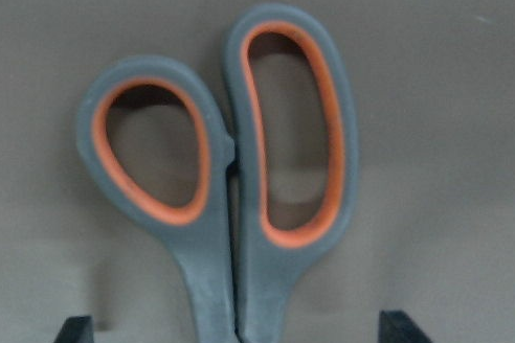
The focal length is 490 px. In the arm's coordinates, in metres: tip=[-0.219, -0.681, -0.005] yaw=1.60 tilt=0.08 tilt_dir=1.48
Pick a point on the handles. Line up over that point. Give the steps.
Handles: at (203, 248)
Spot straight below the gripper: (232, 325)
Gap right in the picture: about -0.011 m
Gap up in the picture: about 0.030 m
Picture right, in the arm's axes = (cos(yaw), sin(yaw)) = (cos(1.60), sin(1.60)) = (-0.029, 1.000)
Picture up, in the arm's axes = (-sin(yaw), cos(yaw)) = (-1.000, -0.029)
Move = gap right * picture right + gap up * picture up = -0.011 * (-0.029, 1.000) + 0.030 * (-1.000, -0.029) = (-0.030, -0.012) m
Target = tip + move = (-0.219, -0.681) + (-0.030, -0.012) = (-0.249, -0.693) m
Distance to move = sqrt((-0.030)^2 + (-0.012)^2) = 0.032 m
Lined up before moving (within 0.02 m)? 0.032 >= 0.02, so no
